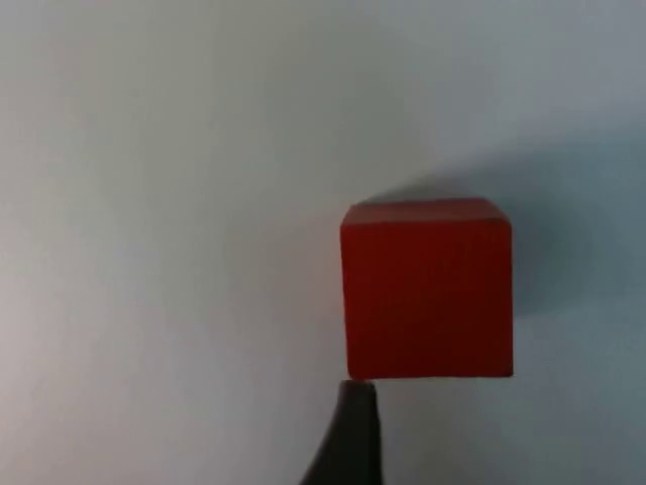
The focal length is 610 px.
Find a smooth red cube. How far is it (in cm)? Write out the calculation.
Position in the image: (427, 265)
Opposite edges: (343, 290), (511, 287)
Apparent span = sqrt((511 - 343)**2 + (290 - 287)**2) = 168 px
Physical span ~ 4.8 cm
Distance = focal length * physical span / apparent span = 610 * 4.8 / 168 = 17.4 cm
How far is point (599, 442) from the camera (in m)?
0.23
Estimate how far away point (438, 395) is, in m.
0.24
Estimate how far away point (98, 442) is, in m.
0.26
